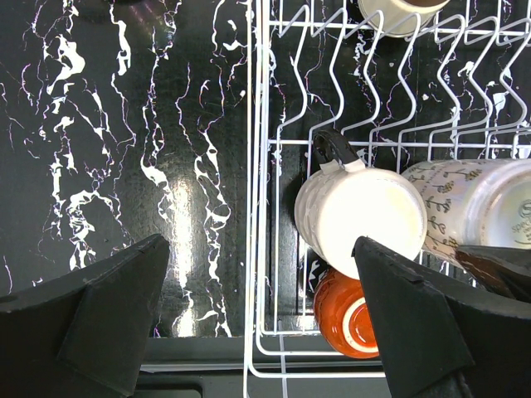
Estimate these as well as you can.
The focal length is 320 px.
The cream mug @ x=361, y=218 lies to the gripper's right.
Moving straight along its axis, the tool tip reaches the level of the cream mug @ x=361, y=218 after 5.7 cm.
